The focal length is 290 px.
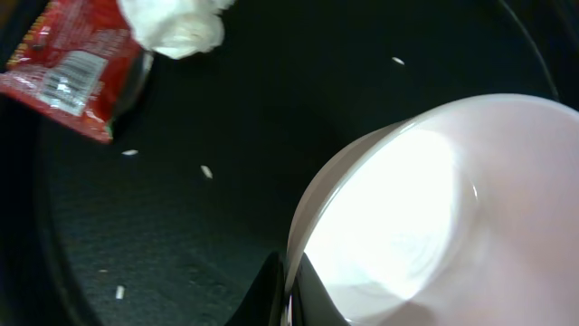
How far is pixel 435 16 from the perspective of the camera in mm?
197

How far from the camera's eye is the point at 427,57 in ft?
0.64

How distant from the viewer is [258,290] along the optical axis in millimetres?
68

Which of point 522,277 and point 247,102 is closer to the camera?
point 522,277

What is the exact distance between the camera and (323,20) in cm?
18.5

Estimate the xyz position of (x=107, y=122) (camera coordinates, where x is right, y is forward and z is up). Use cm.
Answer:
(-9.5, 15.0, 2.1)

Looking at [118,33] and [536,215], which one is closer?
[536,215]

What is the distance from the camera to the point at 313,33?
184 mm

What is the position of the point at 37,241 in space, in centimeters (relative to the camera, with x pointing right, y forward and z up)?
(-12.9, 14.8, -4.0)

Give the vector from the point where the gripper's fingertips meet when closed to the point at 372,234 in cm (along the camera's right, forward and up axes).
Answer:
(3.7, 3.3, 0.3)

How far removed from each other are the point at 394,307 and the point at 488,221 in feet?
0.18

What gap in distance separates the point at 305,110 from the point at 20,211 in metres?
0.16

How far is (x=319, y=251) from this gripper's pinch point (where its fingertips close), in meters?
0.03

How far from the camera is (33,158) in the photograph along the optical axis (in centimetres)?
15.1

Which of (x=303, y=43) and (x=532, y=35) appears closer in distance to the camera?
(x=303, y=43)

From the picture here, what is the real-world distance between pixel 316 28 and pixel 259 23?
3.6cm

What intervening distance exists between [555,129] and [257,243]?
139mm

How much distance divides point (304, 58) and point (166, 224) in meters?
0.13

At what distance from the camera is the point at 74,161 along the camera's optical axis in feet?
0.52

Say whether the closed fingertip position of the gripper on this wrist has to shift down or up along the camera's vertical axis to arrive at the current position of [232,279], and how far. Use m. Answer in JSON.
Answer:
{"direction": "down", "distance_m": 0.031}

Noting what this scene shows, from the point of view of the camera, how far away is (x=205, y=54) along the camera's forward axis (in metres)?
0.17

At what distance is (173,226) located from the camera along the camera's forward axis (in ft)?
0.53

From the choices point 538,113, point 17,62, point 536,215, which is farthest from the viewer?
point 17,62

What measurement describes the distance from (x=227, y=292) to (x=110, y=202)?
0.264 ft

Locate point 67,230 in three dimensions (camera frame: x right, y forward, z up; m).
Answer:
(-0.118, 0.153, -0.035)

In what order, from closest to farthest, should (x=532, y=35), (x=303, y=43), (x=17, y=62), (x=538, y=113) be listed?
(x=538, y=113)
(x=17, y=62)
(x=303, y=43)
(x=532, y=35)

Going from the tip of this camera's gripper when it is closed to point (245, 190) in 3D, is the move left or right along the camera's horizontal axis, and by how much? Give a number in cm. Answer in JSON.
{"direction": "left", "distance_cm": 2.5}
